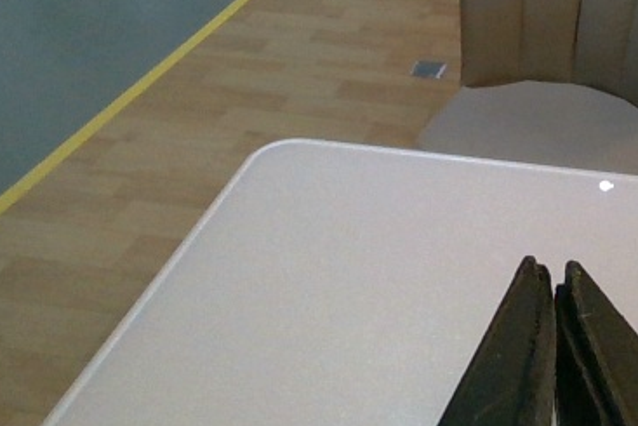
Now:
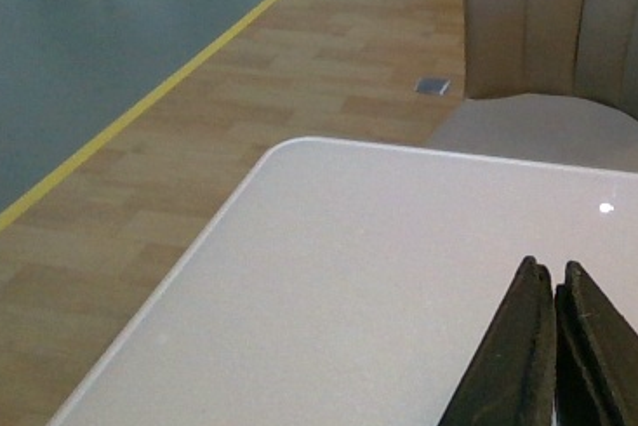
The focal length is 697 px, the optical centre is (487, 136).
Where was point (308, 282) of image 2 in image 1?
[293, 298]
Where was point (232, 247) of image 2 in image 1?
[213, 260]
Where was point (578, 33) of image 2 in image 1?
[577, 19]
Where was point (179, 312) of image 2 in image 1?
[156, 333]
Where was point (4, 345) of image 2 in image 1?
out of view
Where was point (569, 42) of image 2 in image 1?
[568, 28]
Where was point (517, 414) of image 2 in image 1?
on the gripper
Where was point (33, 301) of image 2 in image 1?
[24, 295]
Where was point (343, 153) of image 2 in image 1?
[331, 155]
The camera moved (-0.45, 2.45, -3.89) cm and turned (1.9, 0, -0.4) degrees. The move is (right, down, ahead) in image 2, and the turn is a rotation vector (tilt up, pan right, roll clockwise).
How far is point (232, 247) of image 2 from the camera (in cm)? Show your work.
Match in image 1: (213, 260)
Lens distortion: small
Corrected for the turn = (213, 260) rotated by (-1.9, 0, 0.4) degrees = (210, 282)
Parallax in y = 282 - 247 = 35 px
Pixels from centre = 282 - 136 = 146 px
Depth = (focal length * move down - pixels from centre * move ahead) / parallax = (697 * 2.45 - 146 * (-3.89)) / 35 = (1707.65 - (-567.94)) / 35 = 2275.59 / 35 = 65.0 cm
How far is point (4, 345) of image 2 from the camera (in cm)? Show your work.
Match in image 1: out of view, so can't triangulate
Estimated depth: about 145.2 cm
